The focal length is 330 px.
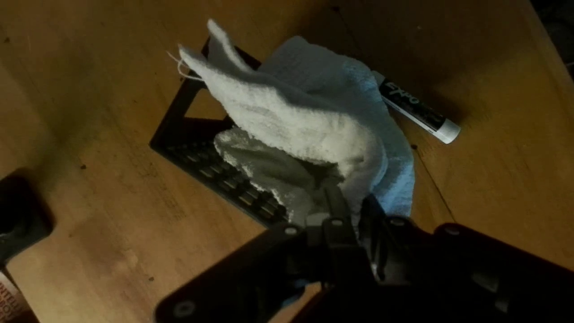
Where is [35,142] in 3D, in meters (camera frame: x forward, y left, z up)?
(0.356, 0.274, 0.022)

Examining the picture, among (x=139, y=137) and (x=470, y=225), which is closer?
(x=470, y=225)

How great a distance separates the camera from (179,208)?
1.129 ft

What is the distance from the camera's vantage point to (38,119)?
13.87 inches

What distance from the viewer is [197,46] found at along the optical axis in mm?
324

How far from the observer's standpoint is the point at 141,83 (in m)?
0.335

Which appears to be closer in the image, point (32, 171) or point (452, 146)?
point (452, 146)

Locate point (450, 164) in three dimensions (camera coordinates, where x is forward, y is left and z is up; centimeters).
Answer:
(30.7, -15.2, -0.1)

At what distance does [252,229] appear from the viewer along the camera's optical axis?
337 millimetres

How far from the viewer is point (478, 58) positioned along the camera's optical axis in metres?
0.295

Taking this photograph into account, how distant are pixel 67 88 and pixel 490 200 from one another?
0.437 meters

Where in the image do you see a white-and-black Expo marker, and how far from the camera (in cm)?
(417,107), 28.9 cm

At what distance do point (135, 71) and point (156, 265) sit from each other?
0.206 metres

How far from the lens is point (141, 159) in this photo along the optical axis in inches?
13.51

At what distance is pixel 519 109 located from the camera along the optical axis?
0.295 metres

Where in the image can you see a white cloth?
(292,117)

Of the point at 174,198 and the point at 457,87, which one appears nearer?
the point at 457,87

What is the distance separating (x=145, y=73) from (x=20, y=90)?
143 mm

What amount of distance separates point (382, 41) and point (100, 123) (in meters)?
0.295
